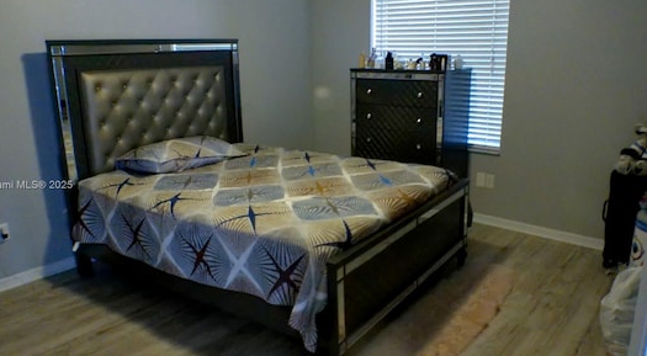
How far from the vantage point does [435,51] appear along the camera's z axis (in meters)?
4.43

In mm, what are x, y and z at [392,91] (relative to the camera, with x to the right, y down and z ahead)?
(546, -683, 4195)

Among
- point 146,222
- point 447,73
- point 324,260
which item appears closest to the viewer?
point 324,260

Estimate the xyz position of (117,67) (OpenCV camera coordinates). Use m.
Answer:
(-1.38, -0.74, 3.50)

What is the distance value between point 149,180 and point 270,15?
81.8 inches

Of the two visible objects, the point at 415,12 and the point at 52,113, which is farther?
the point at 415,12

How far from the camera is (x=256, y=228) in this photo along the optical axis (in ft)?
7.98

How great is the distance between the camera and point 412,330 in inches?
109

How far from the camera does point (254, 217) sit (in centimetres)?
255

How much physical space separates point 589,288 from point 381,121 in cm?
196

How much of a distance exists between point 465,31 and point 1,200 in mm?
3503

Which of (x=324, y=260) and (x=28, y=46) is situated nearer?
(x=324, y=260)

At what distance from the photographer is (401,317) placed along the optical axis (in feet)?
9.49

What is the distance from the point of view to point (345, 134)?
5061 mm

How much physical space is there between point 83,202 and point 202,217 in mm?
1106

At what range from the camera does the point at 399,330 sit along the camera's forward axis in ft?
9.07

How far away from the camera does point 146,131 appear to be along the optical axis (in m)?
3.73

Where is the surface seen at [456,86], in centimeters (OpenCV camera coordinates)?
(102, -70, 406)

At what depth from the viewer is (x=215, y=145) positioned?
12.6 feet

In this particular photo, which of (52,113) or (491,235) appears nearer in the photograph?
(52,113)

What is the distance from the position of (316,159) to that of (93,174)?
1508 mm

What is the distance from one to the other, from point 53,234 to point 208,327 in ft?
4.55

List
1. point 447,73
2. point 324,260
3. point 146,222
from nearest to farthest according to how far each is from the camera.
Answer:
1. point 324,260
2. point 146,222
3. point 447,73
